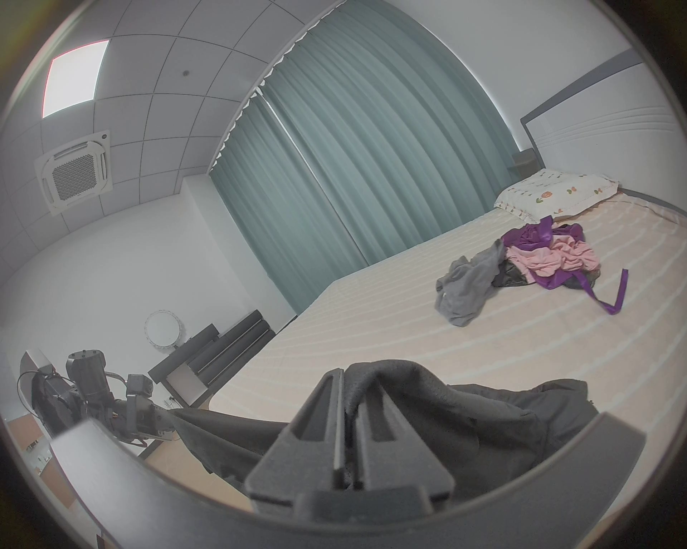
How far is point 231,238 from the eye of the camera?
252.2 cm

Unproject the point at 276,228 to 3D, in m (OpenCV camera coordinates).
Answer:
(-0.865, -0.603, 2.291)

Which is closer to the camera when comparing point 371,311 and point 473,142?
point 371,311

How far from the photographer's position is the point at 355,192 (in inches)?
65.35

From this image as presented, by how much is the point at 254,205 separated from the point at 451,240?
7.844 feet

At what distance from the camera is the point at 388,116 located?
1231 mm

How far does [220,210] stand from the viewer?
249.6 centimetres

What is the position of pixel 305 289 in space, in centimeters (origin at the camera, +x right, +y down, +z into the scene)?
(-53.7, 20.6, 256.4)

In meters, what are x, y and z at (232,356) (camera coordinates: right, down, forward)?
(-1.413, 1.040, 2.037)

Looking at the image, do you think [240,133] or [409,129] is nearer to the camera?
[409,129]

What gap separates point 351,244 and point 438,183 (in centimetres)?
101.3

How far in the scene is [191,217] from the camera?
2338 millimetres

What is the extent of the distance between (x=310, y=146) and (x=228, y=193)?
1663 mm

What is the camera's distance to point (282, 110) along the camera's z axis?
1.536 metres

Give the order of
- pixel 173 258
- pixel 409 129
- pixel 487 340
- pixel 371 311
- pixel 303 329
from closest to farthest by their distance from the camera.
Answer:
1. pixel 487 340
2. pixel 371 311
3. pixel 303 329
4. pixel 409 129
5. pixel 173 258

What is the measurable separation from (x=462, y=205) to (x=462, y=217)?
99mm

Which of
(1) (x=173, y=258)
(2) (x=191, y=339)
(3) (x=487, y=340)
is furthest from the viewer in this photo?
(1) (x=173, y=258)

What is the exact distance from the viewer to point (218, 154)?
2191 mm

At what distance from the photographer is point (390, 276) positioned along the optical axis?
3.467 ft

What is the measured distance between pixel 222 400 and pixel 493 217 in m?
1.734

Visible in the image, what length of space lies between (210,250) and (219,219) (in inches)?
19.09

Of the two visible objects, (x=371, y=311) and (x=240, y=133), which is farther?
(x=240, y=133)

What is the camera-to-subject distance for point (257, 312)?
253.4 centimetres
